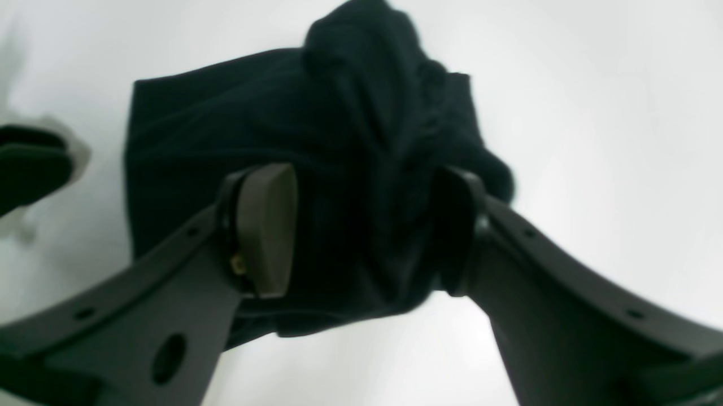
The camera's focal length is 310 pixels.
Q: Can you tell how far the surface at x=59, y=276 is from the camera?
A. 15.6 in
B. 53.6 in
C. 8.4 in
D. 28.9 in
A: C
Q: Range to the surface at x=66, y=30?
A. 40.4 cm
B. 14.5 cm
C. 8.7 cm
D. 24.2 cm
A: D
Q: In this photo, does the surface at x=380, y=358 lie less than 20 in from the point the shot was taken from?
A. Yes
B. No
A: A
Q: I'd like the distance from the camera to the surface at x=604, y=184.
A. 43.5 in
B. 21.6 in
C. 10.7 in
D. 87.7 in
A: C
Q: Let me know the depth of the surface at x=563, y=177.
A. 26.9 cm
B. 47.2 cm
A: A
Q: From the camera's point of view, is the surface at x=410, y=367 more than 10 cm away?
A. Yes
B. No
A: A
